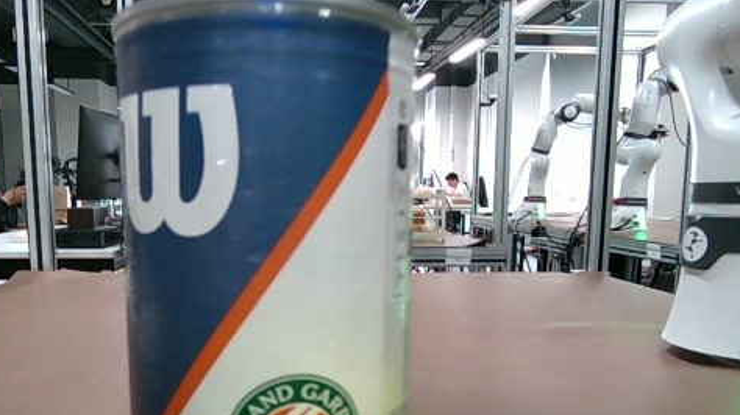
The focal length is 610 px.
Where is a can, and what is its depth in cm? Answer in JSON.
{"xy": [264, 100], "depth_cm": 11.8}
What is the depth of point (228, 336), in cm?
12.6
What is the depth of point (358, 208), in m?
0.128
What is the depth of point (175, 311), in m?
0.129
